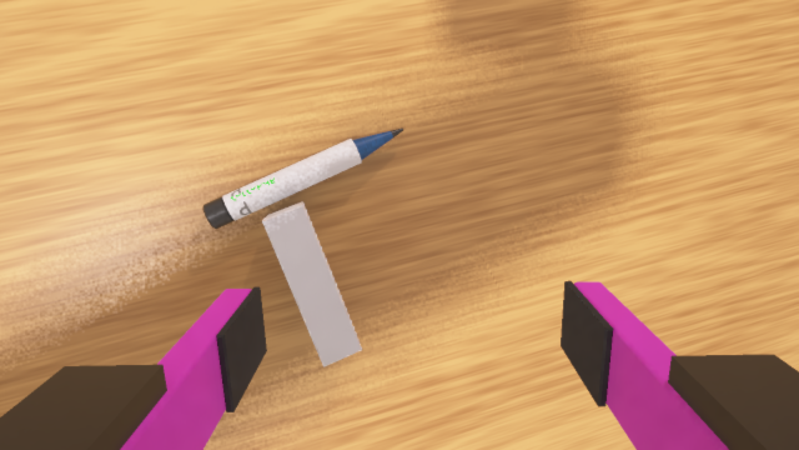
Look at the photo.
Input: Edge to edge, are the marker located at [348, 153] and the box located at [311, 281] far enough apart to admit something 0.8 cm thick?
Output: No.
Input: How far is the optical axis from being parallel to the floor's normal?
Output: 12°.
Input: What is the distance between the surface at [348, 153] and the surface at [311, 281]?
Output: 7.2 cm.
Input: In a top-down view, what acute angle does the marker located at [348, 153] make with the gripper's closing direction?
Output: 23°.
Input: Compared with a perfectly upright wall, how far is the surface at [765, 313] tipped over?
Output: 90°.
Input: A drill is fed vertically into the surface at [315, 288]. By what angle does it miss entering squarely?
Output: 0°.
